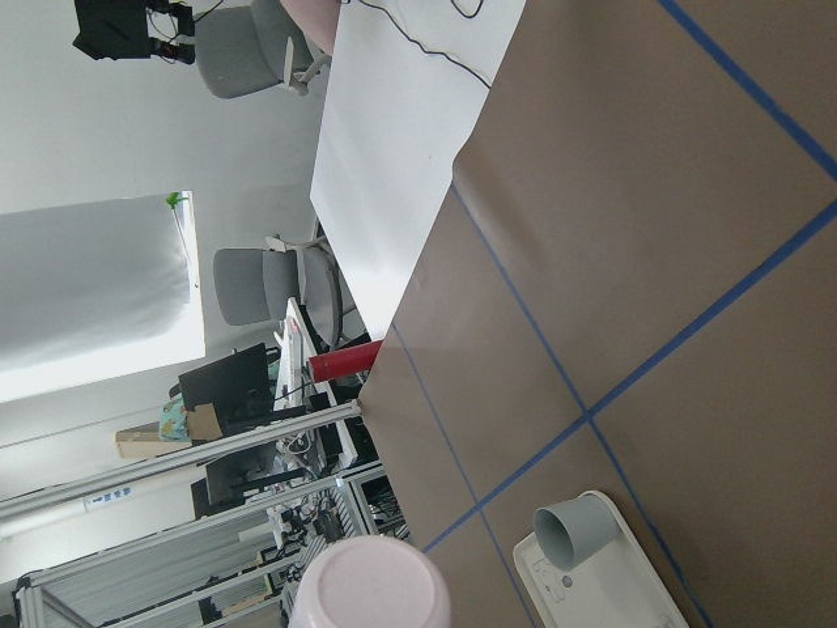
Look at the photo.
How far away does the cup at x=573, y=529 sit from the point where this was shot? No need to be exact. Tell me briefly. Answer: Looks like 28 inches.
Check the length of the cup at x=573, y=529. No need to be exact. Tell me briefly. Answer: Roughly 4 inches at its longest.
